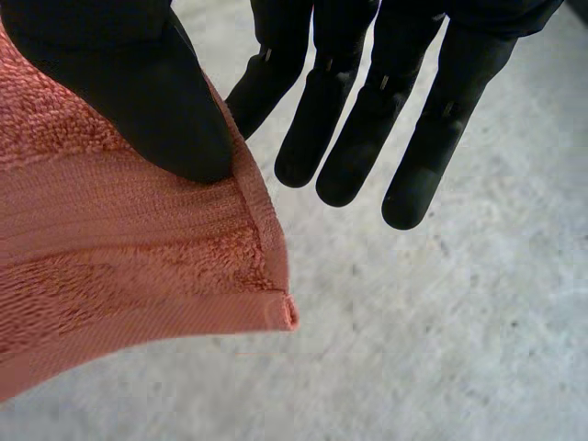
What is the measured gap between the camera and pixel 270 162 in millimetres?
471

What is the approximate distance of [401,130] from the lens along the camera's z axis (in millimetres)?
530

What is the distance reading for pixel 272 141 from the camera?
1.571ft
